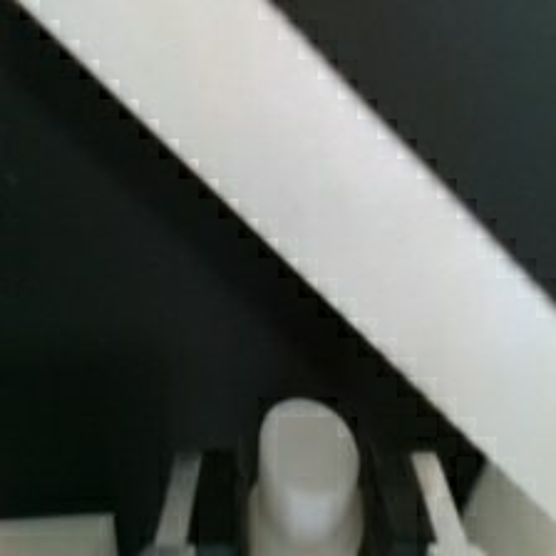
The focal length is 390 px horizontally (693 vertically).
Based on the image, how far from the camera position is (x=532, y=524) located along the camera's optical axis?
3.58 inches

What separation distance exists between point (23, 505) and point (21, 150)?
2.43 inches

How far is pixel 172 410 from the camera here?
11.5 centimetres

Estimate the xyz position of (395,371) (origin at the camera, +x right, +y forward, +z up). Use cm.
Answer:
(3.2, 11.1, -1.5)

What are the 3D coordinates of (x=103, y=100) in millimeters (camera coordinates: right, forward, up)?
(-46, 102, 25)

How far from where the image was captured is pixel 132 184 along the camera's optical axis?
0.345 feet

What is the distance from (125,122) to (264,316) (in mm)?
47

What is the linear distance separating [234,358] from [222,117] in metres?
0.049

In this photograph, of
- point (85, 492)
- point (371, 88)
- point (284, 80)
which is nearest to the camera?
point (284, 80)

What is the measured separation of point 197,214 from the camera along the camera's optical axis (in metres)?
0.106

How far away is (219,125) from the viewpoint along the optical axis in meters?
0.073

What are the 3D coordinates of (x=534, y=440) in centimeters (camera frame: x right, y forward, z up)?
(5.3, 8.2, -2.0)

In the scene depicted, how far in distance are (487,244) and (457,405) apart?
20 millimetres

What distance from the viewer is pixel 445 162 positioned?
0.332 feet

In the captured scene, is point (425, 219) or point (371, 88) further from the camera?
point (371, 88)

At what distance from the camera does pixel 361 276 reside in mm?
77

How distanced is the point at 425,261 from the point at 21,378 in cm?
11.2

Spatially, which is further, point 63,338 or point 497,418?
point 63,338

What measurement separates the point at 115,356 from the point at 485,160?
0.344 feet

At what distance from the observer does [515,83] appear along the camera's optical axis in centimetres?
9.8

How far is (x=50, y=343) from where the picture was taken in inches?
4.45

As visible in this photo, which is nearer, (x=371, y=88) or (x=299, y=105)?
(x=299, y=105)

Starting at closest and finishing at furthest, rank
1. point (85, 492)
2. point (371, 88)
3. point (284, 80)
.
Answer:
point (284, 80) < point (371, 88) < point (85, 492)
